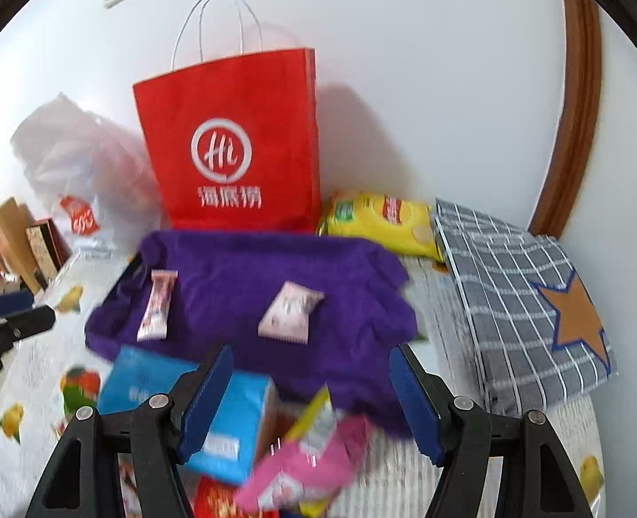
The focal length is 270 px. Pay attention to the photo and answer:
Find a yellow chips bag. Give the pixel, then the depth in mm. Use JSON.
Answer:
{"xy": [381, 223], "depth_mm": 380}

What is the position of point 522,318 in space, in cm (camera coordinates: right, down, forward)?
(25.6, 7.0, 26.8)

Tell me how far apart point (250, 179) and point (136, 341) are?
0.24m

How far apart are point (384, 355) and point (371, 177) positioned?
30.3 cm

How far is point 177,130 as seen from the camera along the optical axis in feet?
0.93

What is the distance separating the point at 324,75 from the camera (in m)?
0.34

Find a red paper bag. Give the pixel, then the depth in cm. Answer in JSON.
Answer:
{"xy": [234, 151], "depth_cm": 30.1}

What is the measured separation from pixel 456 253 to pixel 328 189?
0.24 m

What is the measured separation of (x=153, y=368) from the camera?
0.19m

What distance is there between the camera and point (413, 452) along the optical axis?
187 mm

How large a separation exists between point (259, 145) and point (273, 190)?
2.34 inches

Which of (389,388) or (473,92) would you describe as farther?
(473,92)

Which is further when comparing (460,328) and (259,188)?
(259,188)

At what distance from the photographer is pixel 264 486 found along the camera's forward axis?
129mm

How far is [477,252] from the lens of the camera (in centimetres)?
35.4

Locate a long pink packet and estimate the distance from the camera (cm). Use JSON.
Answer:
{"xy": [157, 305], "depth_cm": 27.8}

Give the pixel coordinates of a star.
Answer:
(577, 314)

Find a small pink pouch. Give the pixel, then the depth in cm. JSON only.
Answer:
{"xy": [290, 312], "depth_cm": 28.4}

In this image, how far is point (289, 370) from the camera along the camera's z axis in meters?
0.25

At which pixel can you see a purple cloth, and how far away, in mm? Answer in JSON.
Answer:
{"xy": [261, 267], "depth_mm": 362}

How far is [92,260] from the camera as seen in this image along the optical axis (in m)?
0.39

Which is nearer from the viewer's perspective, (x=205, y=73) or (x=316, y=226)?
(x=205, y=73)

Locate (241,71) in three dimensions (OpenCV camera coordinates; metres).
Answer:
(-0.080, -0.201, 0.235)
